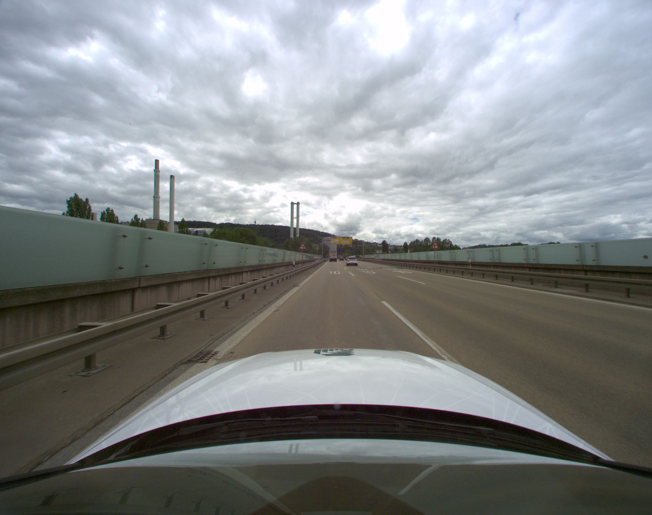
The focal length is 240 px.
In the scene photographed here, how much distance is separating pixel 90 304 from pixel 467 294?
1121 cm

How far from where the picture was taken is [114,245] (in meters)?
4.54

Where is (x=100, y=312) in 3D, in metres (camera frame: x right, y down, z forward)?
(-4.04, 0.99, 4.29)

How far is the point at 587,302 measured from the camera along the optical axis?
7.83m

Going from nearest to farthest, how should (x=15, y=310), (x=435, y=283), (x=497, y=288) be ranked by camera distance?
(x=15, y=310) → (x=497, y=288) → (x=435, y=283)

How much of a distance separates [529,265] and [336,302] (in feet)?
40.2

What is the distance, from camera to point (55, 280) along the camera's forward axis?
3.60 metres

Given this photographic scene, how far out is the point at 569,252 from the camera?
37.7 feet

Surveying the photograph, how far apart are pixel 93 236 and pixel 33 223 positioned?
818 mm

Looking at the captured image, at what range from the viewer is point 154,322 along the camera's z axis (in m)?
3.78

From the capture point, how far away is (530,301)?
8.21 metres

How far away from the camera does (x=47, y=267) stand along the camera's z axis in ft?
11.5

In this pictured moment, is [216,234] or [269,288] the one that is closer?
[269,288]

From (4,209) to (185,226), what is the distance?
80.5 m

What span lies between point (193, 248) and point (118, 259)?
2.36 metres

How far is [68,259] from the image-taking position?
3700 mm

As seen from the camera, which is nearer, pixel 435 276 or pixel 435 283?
pixel 435 283

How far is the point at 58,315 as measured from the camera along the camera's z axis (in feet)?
11.9

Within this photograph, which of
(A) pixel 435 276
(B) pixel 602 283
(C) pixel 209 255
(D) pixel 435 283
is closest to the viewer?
(C) pixel 209 255

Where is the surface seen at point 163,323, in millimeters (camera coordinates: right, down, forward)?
(-2699, 1079, 3942)

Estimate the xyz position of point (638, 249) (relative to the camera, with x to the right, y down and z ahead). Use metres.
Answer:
(11.21, -0.23, 8.88)

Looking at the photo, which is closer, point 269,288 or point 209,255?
point 209,255

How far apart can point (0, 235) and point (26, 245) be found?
0.25 metres
